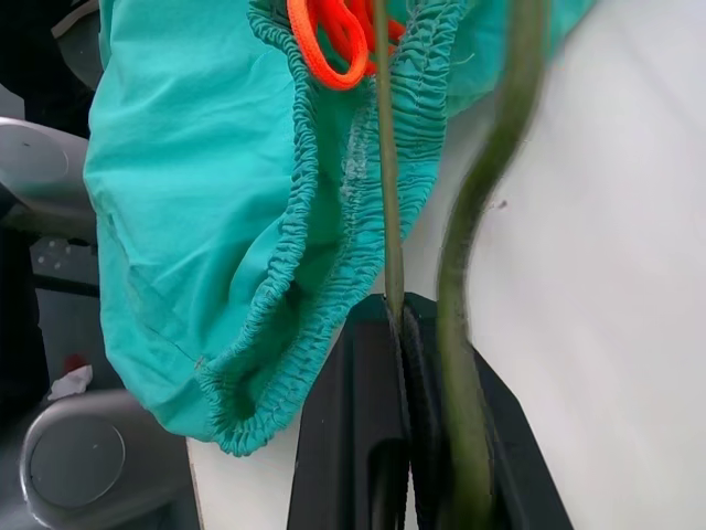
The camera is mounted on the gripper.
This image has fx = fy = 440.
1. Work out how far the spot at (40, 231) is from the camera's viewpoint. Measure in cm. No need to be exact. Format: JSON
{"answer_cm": 35}
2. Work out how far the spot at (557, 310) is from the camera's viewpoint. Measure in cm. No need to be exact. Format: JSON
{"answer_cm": 18}
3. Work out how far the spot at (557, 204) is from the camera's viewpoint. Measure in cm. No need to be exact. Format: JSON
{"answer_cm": 19}
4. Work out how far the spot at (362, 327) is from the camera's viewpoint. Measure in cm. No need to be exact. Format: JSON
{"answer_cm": 7}
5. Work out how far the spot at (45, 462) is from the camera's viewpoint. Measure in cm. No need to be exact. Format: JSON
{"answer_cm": 26}
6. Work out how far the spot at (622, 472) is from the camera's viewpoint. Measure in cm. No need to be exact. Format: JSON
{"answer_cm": 16}
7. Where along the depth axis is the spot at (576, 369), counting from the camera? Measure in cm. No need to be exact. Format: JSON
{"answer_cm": 17}
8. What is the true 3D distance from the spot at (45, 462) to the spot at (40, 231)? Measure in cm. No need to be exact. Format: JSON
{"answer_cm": 18}
